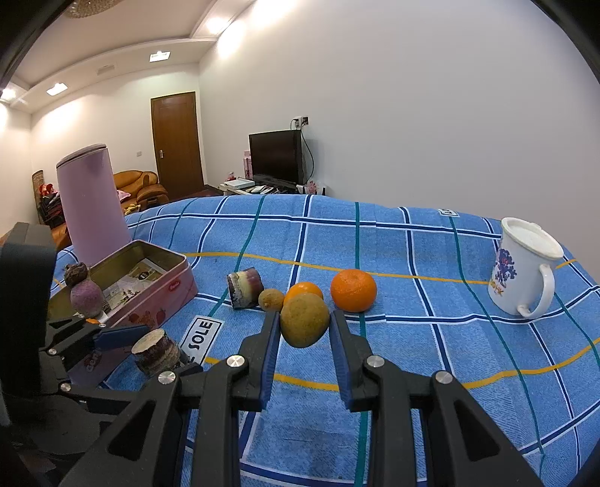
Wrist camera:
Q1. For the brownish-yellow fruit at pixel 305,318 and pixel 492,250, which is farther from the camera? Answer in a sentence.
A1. Of the brownish-yellow fruit at pixel 305,318 and pixel 492,250, the camera is farther from pixel 492,250.

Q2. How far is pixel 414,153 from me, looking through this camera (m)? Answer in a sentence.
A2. Looking through the camera, pixel 414,153 is about 1.067 m away.

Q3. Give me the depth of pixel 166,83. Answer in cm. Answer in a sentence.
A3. Seen from the camera, pixel 166,83 lies at a depth of 272.2 cm.

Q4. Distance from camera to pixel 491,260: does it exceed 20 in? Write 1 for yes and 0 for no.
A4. 0

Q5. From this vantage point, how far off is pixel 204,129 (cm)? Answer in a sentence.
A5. Pixel 204,129 appears at a camera distance of 336.5 cm.

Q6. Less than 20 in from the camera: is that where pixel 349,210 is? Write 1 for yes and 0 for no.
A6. 1

